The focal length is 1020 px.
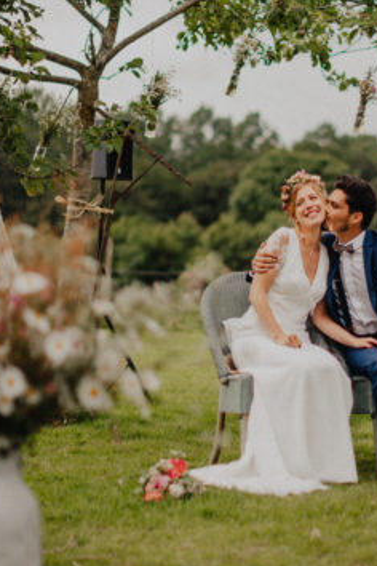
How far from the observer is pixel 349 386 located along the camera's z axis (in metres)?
5.73

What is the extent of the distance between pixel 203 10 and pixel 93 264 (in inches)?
204

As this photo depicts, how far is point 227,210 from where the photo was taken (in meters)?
61.2

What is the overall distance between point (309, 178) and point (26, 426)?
11.9 feet

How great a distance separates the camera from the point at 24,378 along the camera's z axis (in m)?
2.89

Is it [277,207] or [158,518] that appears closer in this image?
[158,518]

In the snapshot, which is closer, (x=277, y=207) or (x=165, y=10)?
(x=165, y=10)

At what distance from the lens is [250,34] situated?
24.5ft

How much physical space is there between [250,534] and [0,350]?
203cm

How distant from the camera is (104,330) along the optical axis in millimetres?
3116

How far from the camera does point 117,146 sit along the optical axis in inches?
288

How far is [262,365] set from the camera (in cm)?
582

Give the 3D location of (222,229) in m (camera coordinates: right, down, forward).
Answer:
(1.88, -2.93, 55.62)

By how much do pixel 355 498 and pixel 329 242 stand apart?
1671mm

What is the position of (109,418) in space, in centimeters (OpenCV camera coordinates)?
(-60, 102, 786)

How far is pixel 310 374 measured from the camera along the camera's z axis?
562cm

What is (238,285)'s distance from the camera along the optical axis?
6.48 m

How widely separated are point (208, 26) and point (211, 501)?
446 cm

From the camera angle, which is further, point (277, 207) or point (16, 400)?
point (277, 207)

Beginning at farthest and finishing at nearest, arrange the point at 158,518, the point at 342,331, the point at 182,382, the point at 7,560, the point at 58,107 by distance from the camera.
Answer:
the point at 182,382 → the point at 58,107 → the point at 342,331 → the point at 158,518 → the point at 7,560

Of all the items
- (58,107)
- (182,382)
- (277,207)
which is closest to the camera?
(58,107)

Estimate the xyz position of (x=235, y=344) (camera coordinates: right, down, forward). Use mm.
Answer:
(278, 360, 5996)

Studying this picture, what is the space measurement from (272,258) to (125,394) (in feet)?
10.2
